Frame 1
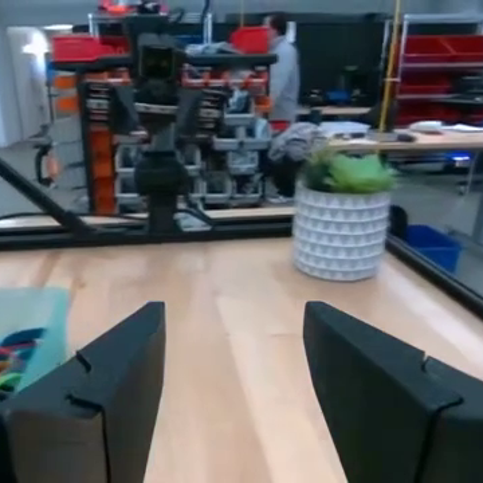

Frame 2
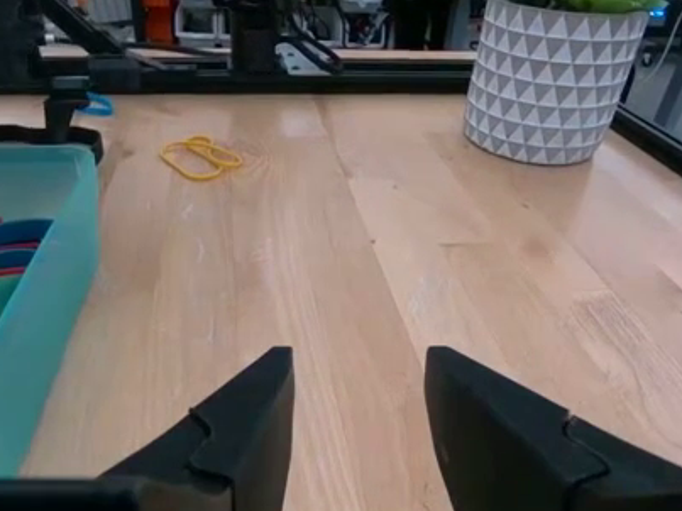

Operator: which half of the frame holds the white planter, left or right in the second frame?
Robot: right
